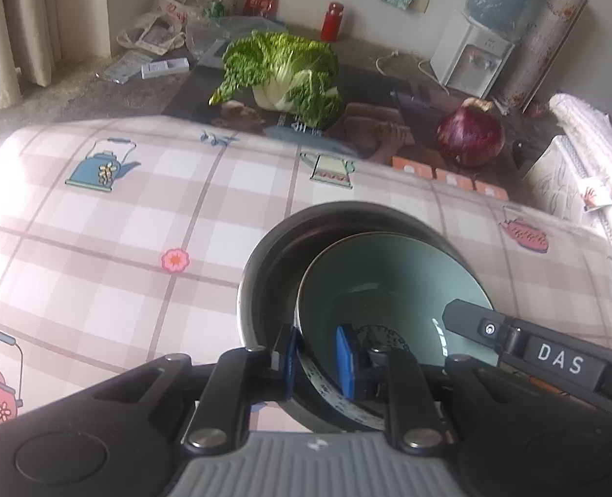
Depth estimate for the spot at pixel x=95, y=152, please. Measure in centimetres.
30.3

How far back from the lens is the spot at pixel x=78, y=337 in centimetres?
20.9

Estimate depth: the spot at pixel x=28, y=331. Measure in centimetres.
20.0

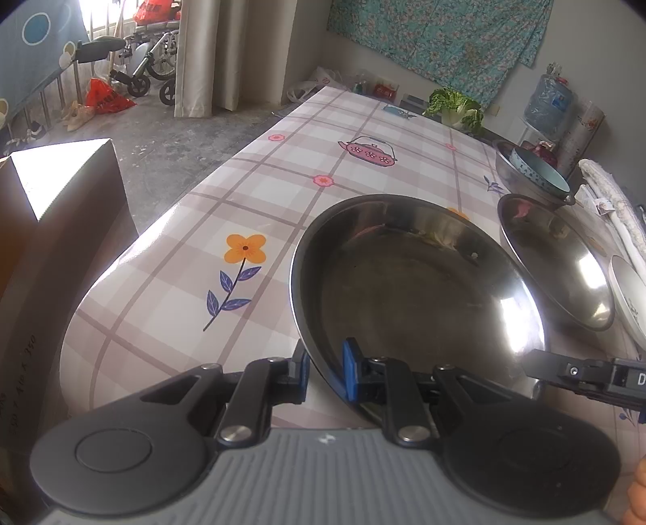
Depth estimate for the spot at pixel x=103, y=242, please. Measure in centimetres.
48.9

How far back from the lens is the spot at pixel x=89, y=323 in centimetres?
15.1

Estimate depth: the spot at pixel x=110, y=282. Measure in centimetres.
17.3

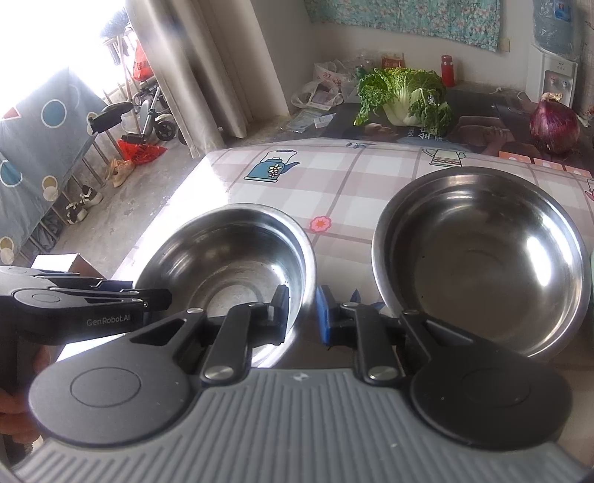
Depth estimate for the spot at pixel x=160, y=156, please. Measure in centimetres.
174.6

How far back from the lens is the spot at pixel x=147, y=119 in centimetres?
135.1

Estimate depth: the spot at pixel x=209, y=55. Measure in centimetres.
115.7

